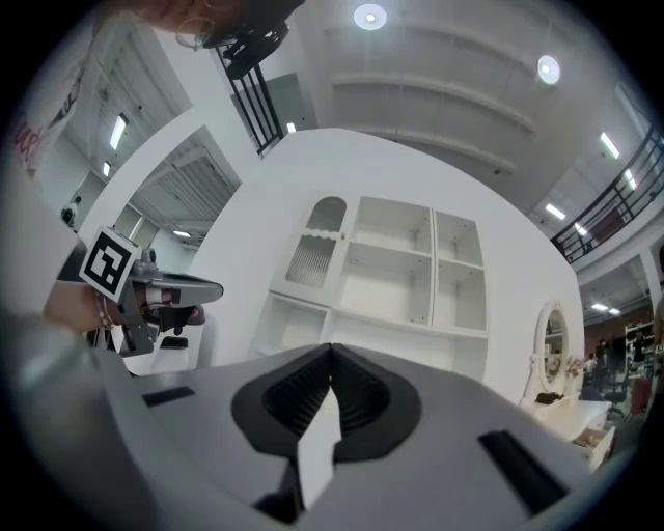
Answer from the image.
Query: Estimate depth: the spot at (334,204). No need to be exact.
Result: 32 in
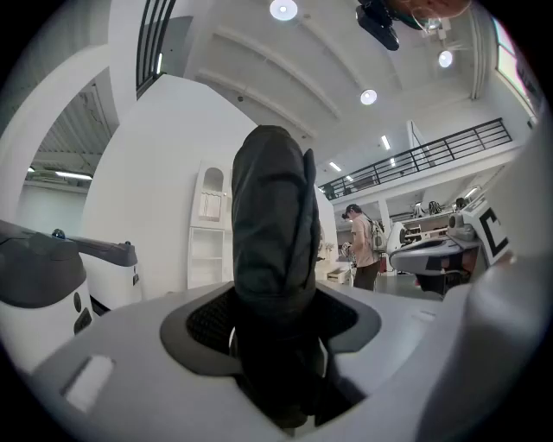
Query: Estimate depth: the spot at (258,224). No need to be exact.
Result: 3 in
